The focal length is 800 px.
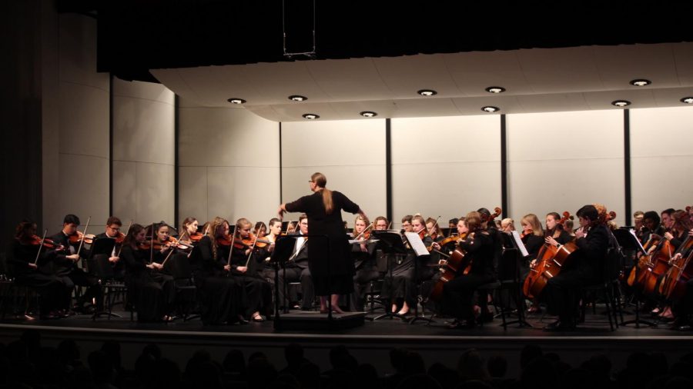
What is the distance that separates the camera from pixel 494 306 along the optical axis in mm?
9203

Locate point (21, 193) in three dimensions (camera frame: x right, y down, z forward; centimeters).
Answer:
(-436, -2, 1070)

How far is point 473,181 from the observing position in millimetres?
13148

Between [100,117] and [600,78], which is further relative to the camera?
[100,117]

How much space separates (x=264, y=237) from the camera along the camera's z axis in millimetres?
9539

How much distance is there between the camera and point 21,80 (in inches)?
422

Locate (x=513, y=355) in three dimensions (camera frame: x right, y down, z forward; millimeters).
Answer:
(1377, 1327, 6547)

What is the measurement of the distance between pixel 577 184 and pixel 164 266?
22.7 feet

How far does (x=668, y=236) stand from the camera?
7785 mm

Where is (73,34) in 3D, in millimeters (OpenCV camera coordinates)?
(-3861, -2260, 11258)

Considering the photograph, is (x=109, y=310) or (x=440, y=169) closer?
(x=109, y=310)

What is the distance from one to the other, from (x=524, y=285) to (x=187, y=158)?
7.00 m

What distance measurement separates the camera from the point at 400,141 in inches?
529

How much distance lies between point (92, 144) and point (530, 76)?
6283mm

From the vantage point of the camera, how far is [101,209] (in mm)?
11789

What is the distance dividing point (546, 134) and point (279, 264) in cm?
527

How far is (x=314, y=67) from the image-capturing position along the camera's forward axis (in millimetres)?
9859

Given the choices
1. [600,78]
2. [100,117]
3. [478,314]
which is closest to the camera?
[478,314]

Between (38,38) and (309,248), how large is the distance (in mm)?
5593

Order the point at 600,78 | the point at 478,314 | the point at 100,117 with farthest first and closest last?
the point at 100,117
the point at 600,78
the point at 478,314

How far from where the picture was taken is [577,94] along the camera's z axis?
10.9 meters

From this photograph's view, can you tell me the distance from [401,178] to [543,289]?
610 cm
